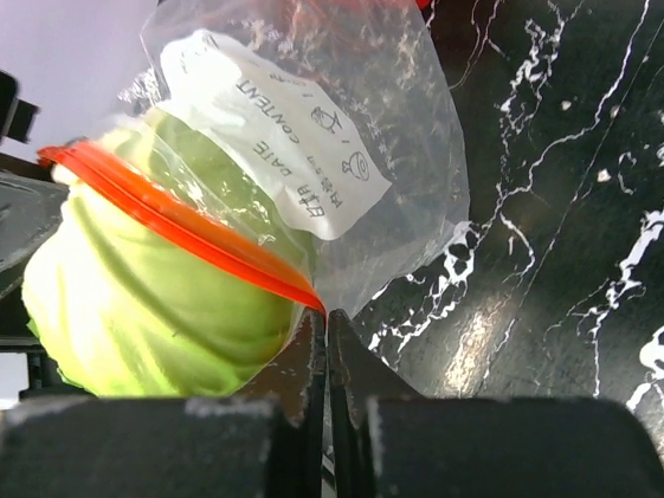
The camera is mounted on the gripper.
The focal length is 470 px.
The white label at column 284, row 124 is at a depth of 0.143 meters.
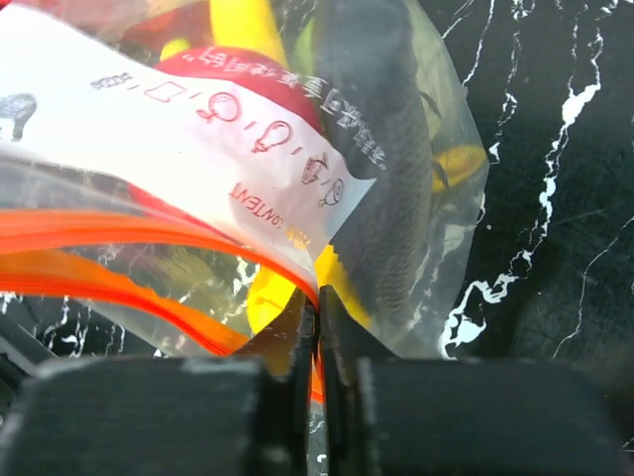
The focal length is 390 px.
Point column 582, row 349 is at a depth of 0.225 meters.
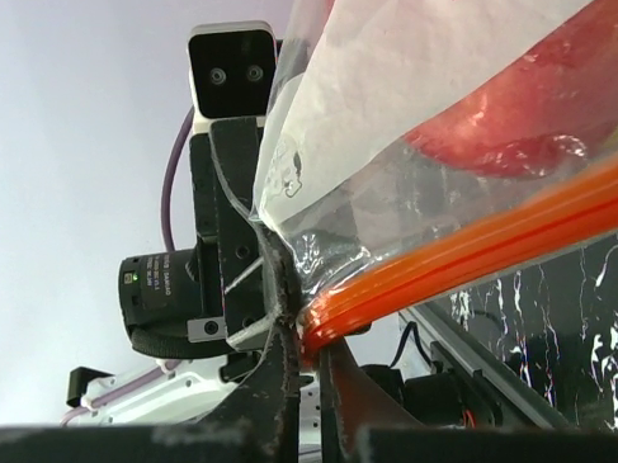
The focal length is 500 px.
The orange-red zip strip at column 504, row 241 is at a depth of 0.092 meters.
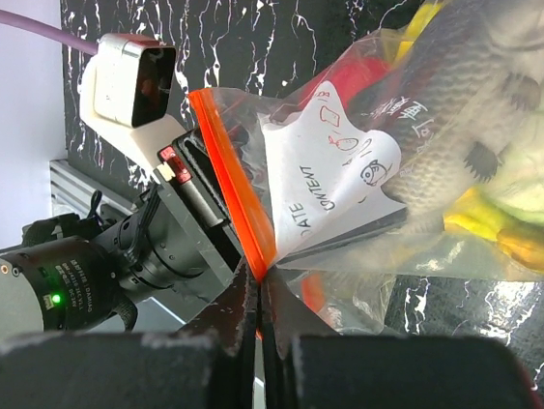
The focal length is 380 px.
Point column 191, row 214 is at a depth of 0.201 meters.
